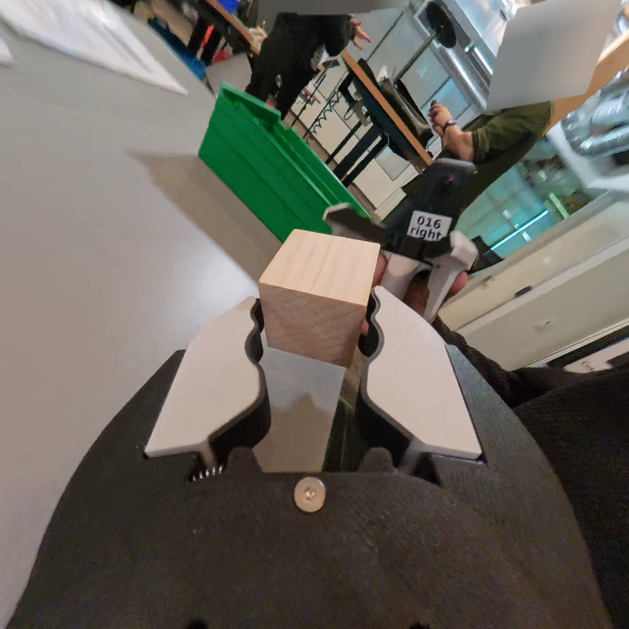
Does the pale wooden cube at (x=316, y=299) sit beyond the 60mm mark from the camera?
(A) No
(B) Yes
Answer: (B)
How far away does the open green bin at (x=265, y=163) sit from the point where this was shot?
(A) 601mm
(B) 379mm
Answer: (B)
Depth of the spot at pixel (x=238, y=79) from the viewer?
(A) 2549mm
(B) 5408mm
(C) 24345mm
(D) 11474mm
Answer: (A)
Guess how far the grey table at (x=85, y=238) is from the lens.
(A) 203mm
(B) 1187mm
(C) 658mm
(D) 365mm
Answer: (A)
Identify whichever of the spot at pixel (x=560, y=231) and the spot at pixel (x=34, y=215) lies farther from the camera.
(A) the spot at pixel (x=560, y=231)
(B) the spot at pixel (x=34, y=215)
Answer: (A)
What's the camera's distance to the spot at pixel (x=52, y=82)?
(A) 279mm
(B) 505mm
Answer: (A)
